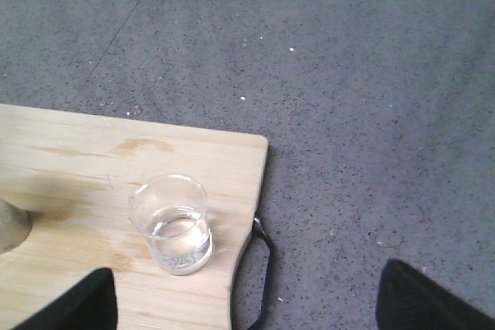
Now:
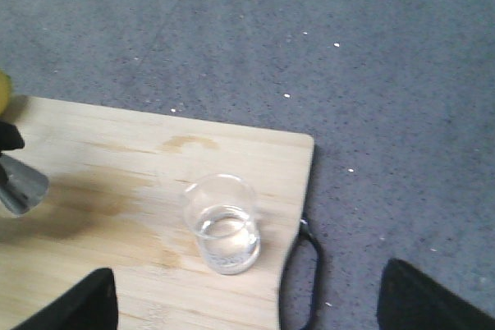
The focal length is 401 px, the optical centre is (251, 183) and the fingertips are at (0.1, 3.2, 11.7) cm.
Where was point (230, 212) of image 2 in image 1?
[183, 212]
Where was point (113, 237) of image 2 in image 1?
[62, 243]
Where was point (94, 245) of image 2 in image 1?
[42, 251]
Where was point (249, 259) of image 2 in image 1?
[201, 259]
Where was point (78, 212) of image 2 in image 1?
[25, 218]
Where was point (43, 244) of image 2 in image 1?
out of view
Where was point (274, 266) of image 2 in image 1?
[227, 264]
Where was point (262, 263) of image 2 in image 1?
[214, 262]
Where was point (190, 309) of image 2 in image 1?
[140, 311]
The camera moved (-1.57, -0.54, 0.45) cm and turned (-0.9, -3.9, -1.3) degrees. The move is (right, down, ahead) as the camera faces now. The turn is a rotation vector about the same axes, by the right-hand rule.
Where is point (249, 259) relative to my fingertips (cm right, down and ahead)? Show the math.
Match in image 1: (201, 259)
Lens distortion: small
Without the rotation = (201, 259) rotated by (0.9, 3.9, 1.3) degrees = (227, 251)
Disparity in x = 227 - 249 = -22 px
Pixels from centre = 227 - 251 = -24 px
Depth = (focal length · move right - pixels from centre · move ahead) / disparity = (401 · (-1.57) - (-24) · 0.45) / (-22) = (-629.57 - (-10.8)) / (-22) = -618.77 / (-22) = 28.1 cm
Right of the camera = (x - centre x) · depth / focal length = (249 - 251) · 28.1 / 401 = -0.1 cm
Down from the camera = (y - centre y) · depth / focal length = (259 - 183) · 28.1 / 401 = 5.3 cm
From the fingertips = (right, down, depth) - fingertips = (-0.1, 5.3, 28.1) - (0.1, 3.2, 11.7) = (-0.2, 2.1, 16.4) cm
Between the fingers? no
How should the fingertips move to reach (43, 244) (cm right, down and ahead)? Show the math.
Match in image 1: out of view, so can't triangulate
Depth ≈ 31.1 cm
Right of the camera = (x - centre x) · depth / focal length = (43 - 251) · 31.1 / 401 = -16.1 cm
Down from the camera = (y - centre y) · depth / focal length = (244 - 183) · 31.1 / 401 = 4.7 cm
From the fingertips = (right, down, depth) - fingertips = (-16.1, 4.7, 31.1) - (0.1, 3.2, 11.7) = (-16.2, 1.5, 19.4) cm
Between the fingers? no
